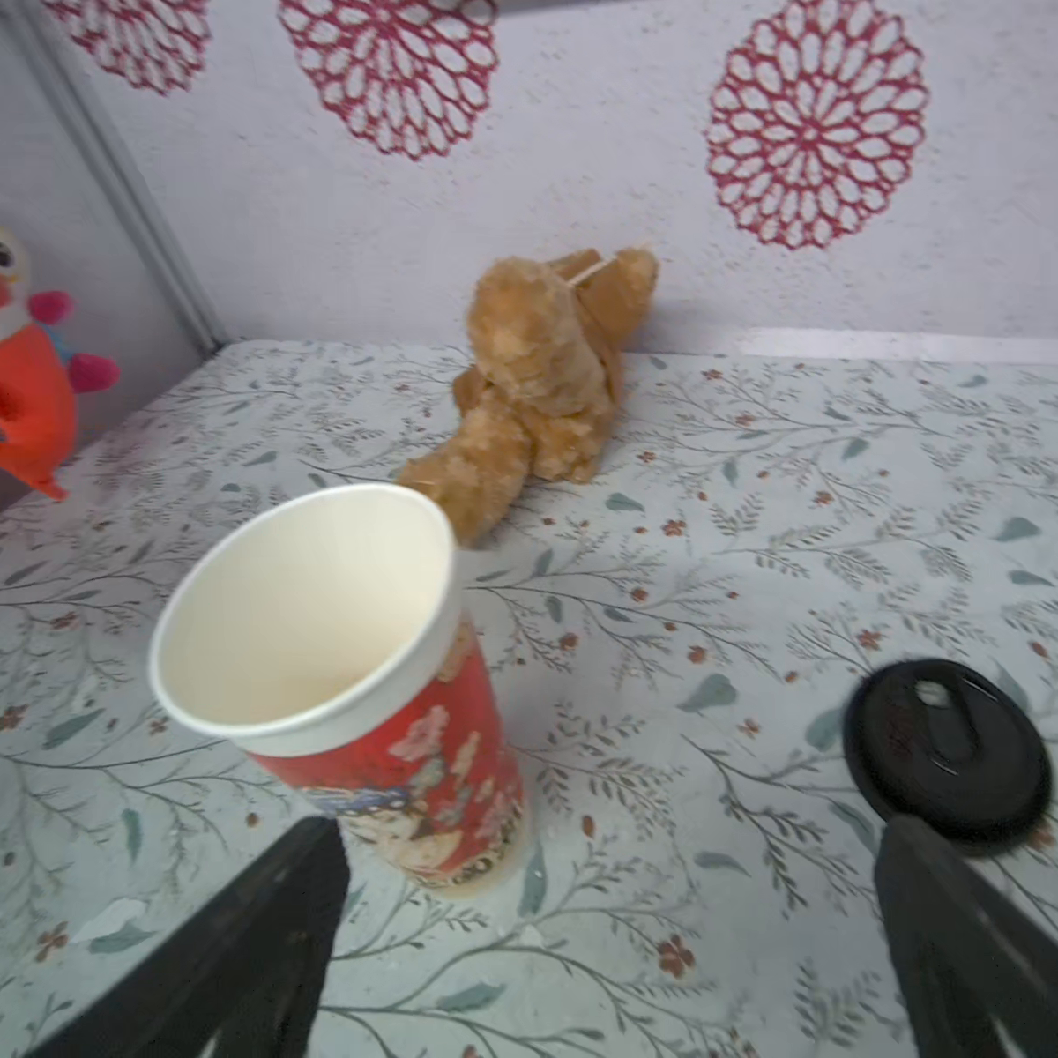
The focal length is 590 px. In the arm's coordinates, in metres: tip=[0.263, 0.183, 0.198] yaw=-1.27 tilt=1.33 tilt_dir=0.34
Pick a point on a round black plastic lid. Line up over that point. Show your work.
Round black plastic lid: pixel (949, 747)
Spot straight below the gripper: below the picture
Error right in the picture ≈ 0.130 m
Error up in the picture ≈ 0.108 m
Picture right, in the arm's axes = (cos(yaw), sin(yaw)) = (cos(-1.27), sin(-1.27)) = (0.296, -0.955)
Picture up, in the arm's axes = (-sin(yaw), cos(yaw)) = (0.955, 0.296)
Move = error right × picture right + error up × picture up = 0.130 × (0.296, -0.955) + 0.108 × (0.955, 0.296) = (0.142, -0.092) m
Goal = tip + move = (0.263, 0.183) + (0.142, -0.092) = (0.405, 0.091) m
Length of the move = √(0.142² + (-0.092)²) = 0.169 m
Lined up before the move (within 0.02 m)? 0.169 ≥ 0.02, so no
